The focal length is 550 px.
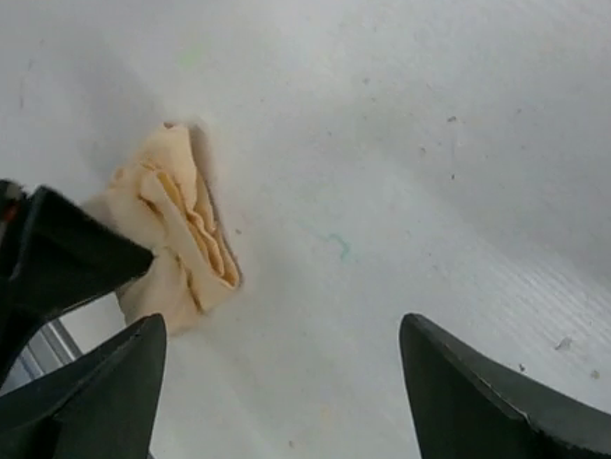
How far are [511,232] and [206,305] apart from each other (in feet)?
0.59

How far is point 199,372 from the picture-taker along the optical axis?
348 millimetres

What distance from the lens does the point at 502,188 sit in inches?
8.84

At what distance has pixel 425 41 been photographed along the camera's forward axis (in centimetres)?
23.1

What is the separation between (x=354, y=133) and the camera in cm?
25.8

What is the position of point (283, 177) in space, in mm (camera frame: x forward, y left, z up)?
(285, 12, 27)

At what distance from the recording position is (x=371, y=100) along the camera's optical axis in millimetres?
250

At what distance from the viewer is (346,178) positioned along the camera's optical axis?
26.4cm

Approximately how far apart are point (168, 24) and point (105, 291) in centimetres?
15.6

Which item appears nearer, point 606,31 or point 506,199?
point 606,31

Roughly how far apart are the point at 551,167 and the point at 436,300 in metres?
0.07

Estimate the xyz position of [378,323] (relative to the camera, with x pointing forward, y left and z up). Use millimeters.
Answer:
(268, -35, -45)

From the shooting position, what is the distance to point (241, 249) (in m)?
0.31

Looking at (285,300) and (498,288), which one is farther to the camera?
(285,300)

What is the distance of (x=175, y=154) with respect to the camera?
1.046 ft

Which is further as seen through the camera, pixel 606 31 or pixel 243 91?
pixel 243 91

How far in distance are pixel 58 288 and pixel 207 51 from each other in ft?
0.48

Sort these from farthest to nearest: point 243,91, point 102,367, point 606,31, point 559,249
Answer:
point 243,91 > point 559,249 > point 606,31 > point 102,367

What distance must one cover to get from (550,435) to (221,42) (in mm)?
266

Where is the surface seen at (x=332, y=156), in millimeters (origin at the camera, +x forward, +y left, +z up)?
(266, -13, 36)

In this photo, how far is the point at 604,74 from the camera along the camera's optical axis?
0.20 m

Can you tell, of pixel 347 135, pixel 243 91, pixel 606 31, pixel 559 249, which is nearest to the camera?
pixel 606 31

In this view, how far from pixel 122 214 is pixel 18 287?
0.10m
